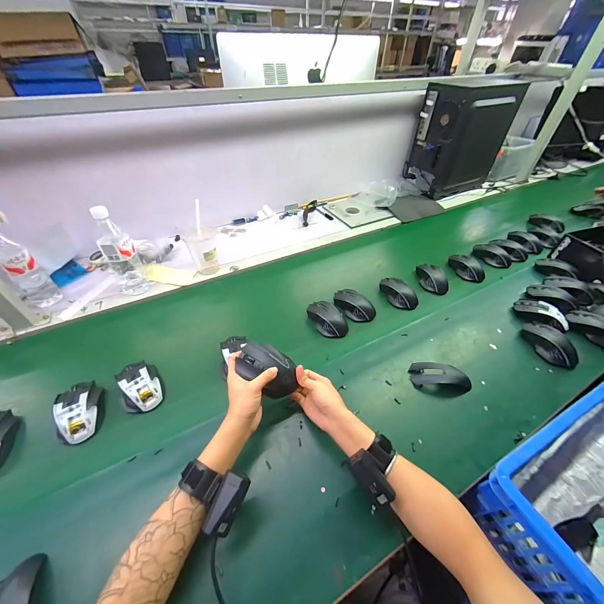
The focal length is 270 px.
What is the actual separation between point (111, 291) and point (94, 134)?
396 mm

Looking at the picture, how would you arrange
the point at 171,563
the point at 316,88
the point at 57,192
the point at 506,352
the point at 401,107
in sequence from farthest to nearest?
the point at 401,107, the point at 316,88, the point at 57,192, the point at 506,352, the point at 171,563

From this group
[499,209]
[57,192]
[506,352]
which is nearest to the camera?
[506,352]

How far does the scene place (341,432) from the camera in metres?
0.424

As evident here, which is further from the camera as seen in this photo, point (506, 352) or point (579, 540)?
point (506, 352)

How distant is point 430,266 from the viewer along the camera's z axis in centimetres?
79.0

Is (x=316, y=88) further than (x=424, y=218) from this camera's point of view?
No

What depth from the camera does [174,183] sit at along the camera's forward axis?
855mm

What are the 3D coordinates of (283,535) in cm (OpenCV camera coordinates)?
(-2.6, 33.8, 39.2)

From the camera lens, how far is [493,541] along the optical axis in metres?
0.455

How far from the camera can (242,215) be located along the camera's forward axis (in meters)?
1.017

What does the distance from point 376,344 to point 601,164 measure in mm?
2151

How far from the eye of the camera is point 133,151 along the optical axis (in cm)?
74.9

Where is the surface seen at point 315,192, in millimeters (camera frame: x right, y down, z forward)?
(56, -452, 1117)

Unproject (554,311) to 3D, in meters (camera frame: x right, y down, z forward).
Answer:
(0.611, 0.022, 0.655)

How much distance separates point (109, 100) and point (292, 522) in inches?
38.52

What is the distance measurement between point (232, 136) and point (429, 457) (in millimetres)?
978

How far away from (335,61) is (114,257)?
3.399 feet

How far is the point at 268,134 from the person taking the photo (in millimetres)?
883

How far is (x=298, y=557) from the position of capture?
0.375m

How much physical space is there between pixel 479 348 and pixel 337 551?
49.1 centimetres

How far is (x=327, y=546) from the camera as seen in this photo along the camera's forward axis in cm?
37.9

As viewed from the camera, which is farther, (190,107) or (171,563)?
(190,107)
